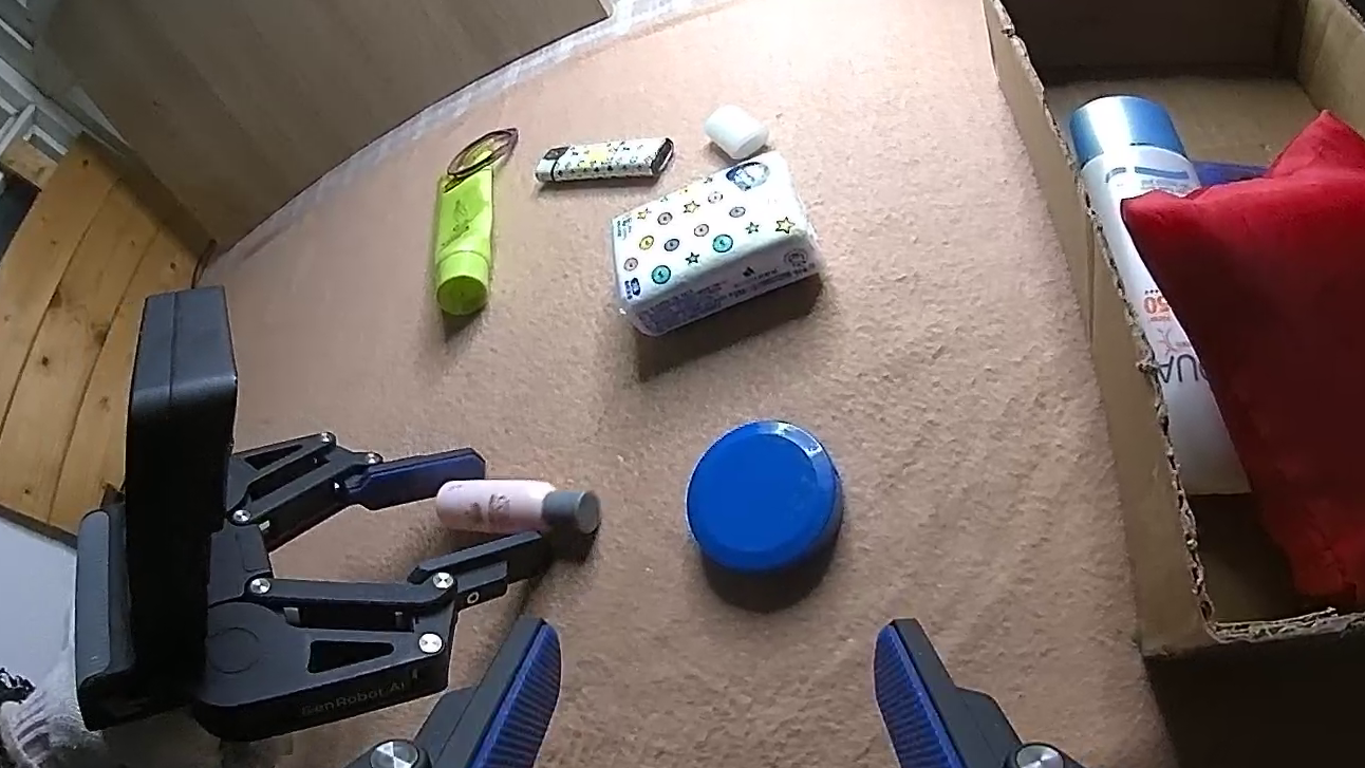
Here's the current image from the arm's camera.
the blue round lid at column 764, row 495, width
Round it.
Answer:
Roughly 5 cm.
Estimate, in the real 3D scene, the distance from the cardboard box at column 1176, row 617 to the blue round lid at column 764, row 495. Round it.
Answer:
12 cm or so.
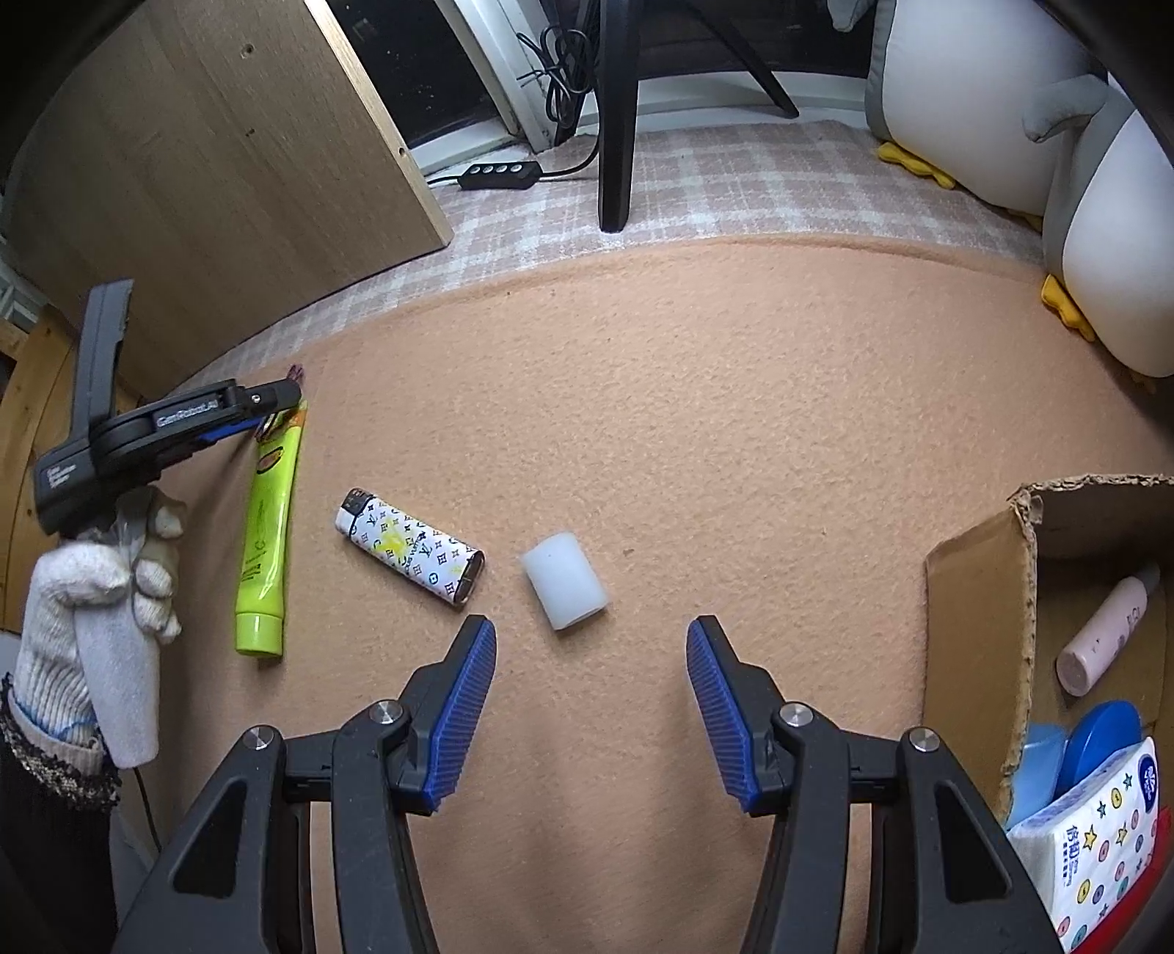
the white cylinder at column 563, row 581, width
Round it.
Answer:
Roughly 2 cm.
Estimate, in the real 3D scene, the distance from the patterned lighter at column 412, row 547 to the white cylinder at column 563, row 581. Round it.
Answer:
7 cm or so.
